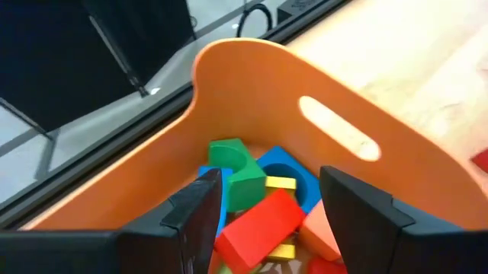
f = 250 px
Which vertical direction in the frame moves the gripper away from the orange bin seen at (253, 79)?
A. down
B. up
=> A
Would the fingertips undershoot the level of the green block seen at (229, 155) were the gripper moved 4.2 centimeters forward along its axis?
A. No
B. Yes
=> B
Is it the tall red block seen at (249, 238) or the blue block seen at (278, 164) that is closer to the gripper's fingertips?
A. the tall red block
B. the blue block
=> A
